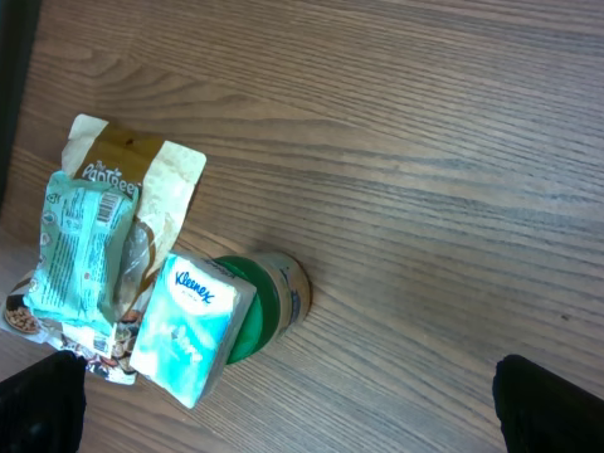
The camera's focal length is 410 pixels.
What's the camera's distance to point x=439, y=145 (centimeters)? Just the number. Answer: 28.1
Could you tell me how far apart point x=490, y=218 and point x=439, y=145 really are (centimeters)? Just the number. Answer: 6.0
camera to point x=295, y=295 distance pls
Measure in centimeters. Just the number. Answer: 28.4
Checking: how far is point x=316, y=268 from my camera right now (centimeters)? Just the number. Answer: 31.6
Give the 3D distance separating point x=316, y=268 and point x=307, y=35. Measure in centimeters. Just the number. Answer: 18.1
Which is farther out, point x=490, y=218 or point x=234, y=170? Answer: point x=234, y=170
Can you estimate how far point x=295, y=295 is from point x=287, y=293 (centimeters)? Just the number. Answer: 1.2
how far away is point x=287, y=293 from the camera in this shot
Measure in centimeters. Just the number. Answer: 27.3
